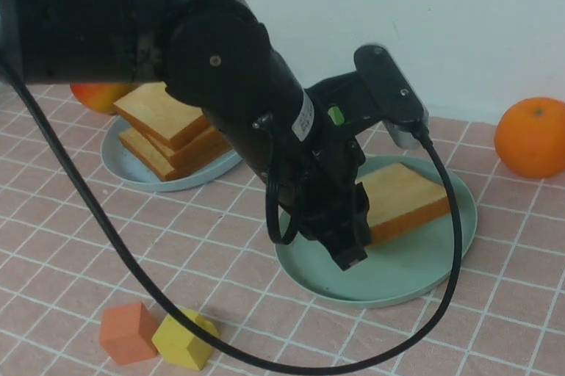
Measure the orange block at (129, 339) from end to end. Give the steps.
Real size: about 4.8 cm
Edges: (123, 306), (134, 361)
Size in the image = sqrt((134 - 123)^2 + (361 - 306)^2) = 56 px
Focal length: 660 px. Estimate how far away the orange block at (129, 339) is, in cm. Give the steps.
Distance = focal length * real size / size in the image = 660 * 4.8 / 56 = 56.6 cm
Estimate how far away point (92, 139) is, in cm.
81.7
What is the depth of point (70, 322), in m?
0.619
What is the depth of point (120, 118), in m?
0.801
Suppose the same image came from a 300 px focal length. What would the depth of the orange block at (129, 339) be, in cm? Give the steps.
Distance = focal length * real size / size in the image = 300 * 4.8 / 56 = 25.7 cm
